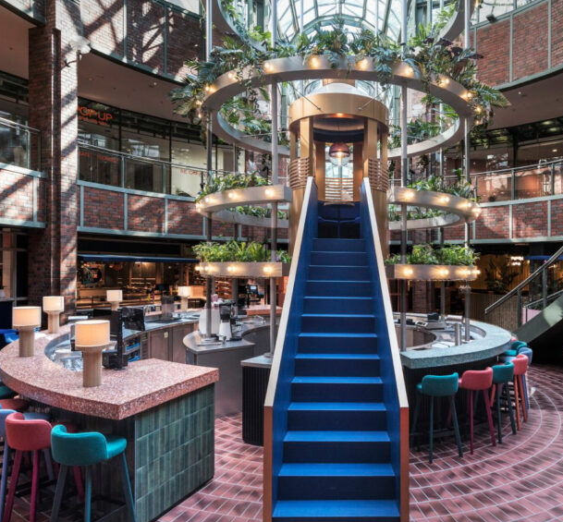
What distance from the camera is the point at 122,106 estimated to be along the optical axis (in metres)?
15.7

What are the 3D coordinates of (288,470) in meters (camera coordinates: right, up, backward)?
(0.07, -1.78, -3.92)

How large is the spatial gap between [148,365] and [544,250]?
43.0 ft

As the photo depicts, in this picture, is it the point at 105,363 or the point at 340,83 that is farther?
the point at 340,83

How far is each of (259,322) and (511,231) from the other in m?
8.81

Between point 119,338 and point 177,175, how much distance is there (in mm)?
9432

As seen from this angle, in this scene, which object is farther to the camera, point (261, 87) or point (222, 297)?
point (222, 297)

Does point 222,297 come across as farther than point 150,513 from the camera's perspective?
Yes

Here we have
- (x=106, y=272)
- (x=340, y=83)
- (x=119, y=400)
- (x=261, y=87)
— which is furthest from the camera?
(x=106, y=272)

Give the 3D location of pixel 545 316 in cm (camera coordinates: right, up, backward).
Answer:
(510, -106, -841)

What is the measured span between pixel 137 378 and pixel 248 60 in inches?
146

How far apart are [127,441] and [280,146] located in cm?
633

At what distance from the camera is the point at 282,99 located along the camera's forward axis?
598 inches

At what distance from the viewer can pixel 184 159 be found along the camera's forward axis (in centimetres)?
1740

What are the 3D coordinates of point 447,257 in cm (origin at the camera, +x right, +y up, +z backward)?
(225, 6, -591)

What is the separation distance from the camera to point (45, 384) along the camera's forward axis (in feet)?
13.3

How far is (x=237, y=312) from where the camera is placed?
909 cm

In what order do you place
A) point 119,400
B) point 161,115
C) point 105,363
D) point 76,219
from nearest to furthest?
point 119,400 < point 105,363 < point 76,219 < point 161,115

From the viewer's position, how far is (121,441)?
3.57 metres

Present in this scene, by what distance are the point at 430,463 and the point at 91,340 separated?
12.2 ft

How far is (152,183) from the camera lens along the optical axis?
1291 cm

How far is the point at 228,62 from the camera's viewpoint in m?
5.44

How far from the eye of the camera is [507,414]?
6.28 metres
